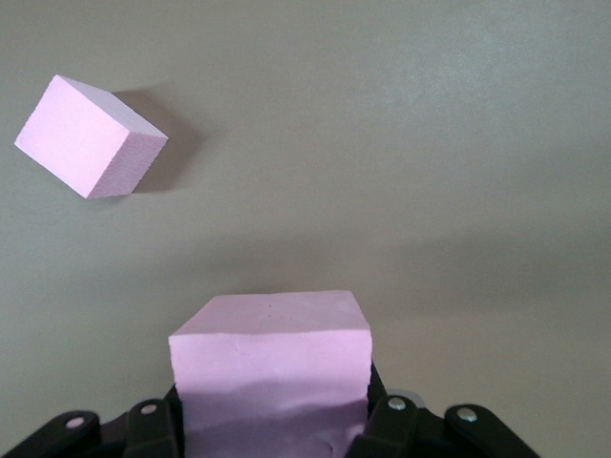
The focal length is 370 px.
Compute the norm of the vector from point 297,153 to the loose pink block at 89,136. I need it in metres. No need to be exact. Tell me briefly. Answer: About 0.15 m, straight-line.
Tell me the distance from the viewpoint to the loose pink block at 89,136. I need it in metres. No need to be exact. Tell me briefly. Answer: It's roughly 0.25 m from the lens.
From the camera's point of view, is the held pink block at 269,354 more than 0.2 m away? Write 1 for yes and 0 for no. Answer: 0
